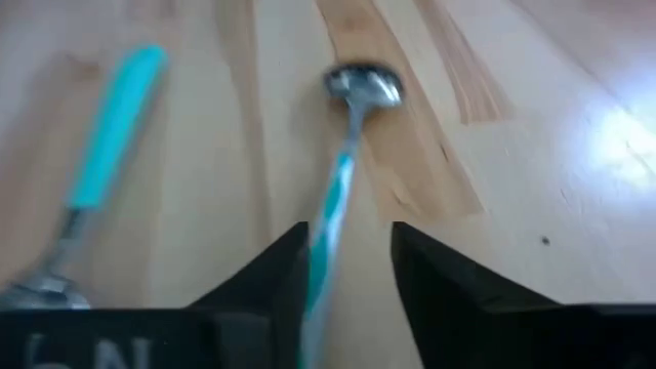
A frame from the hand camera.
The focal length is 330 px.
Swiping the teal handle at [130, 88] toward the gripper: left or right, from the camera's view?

right

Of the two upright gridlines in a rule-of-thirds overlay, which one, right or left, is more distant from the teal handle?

right

